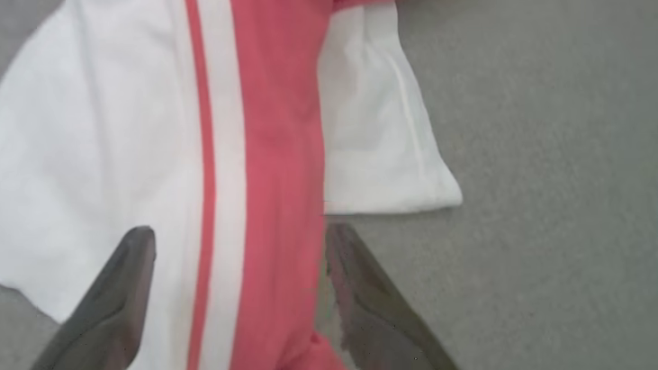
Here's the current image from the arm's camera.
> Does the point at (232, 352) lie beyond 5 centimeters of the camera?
yes
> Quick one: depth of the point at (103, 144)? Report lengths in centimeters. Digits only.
12.6
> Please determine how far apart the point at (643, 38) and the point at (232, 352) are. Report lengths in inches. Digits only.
13.1
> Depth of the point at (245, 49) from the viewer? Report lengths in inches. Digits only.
5.1
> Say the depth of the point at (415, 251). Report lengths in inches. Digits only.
7.5
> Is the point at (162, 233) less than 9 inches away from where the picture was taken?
yes
